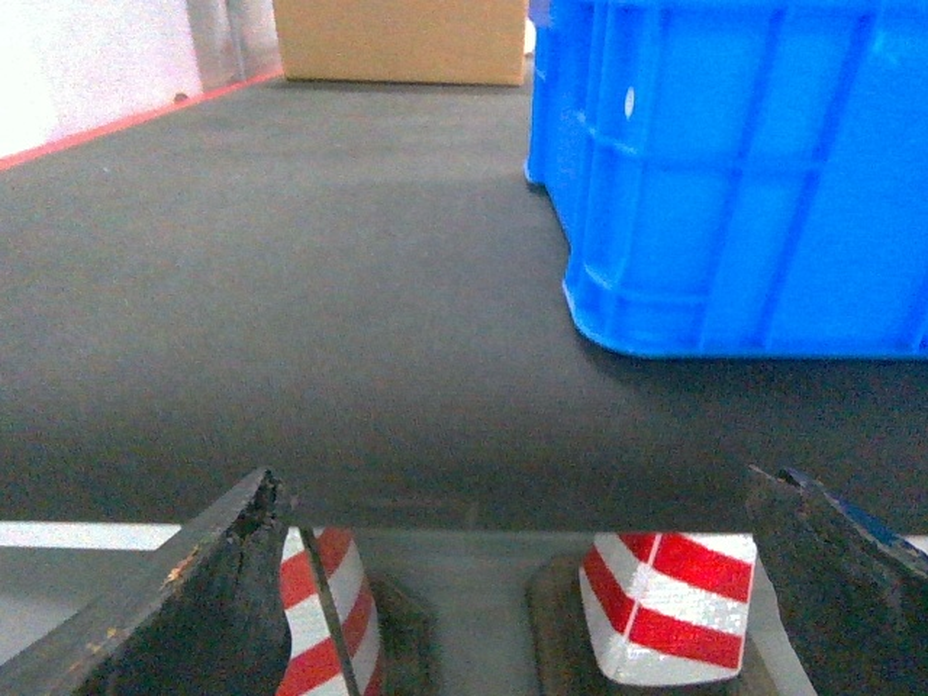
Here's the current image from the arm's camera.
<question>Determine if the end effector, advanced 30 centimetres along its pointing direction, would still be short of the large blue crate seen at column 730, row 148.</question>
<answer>No.</answer>
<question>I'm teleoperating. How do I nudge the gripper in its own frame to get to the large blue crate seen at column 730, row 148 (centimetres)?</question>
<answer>Shift 8.3 centimetres to the right, 2.9 centimetres up and 14.6 centimetres forward.</answer>
